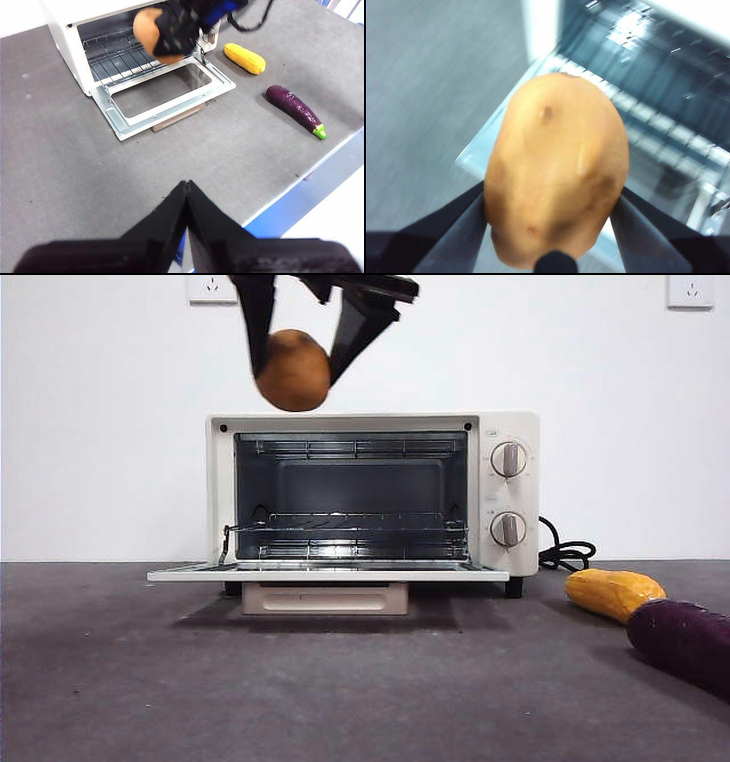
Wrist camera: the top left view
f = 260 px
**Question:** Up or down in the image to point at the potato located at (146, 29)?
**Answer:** Up.

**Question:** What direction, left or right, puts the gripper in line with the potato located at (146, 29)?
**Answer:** Left.

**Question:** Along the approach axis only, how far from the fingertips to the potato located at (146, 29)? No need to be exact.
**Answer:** 346 millimeters.

